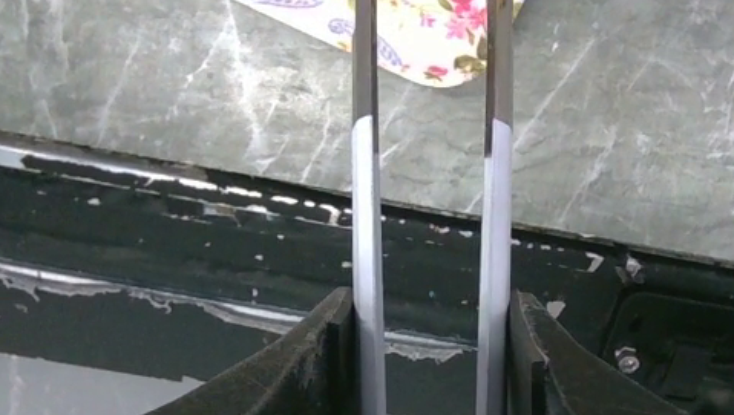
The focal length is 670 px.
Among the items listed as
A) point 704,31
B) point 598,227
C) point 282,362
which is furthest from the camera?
point 598,227

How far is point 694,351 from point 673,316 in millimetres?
24

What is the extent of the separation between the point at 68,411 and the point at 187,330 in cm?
9.8

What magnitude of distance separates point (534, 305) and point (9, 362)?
33.2 cm

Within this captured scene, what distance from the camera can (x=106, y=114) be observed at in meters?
0.305

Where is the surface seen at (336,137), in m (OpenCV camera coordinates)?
(-0.012, -0.030, 0.292)

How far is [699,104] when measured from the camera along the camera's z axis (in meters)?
0.259

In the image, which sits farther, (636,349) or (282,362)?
(636,349)

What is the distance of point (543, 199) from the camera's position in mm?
288

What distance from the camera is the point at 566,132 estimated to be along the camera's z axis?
27.4 cm

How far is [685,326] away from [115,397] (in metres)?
0.297

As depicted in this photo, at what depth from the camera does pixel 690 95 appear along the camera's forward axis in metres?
0.258

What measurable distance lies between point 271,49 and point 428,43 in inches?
2.54

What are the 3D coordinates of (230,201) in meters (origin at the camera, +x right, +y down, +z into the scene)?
(-0.060, -0.003, 0.313)

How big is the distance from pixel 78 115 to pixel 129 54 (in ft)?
0.127

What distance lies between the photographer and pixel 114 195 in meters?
0.321

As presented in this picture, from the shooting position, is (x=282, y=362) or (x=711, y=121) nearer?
(x=282, y=362)

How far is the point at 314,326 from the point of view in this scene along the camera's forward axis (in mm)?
121

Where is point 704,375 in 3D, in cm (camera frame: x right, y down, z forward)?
(16.5, 8.3, 30.5)

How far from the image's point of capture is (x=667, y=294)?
0.954 feet

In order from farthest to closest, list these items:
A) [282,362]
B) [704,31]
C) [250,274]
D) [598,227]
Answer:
[250,274]
[598,227]
[704,31]
[282,362]

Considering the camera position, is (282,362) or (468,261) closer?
(282,362)

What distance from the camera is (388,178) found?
0.296 m
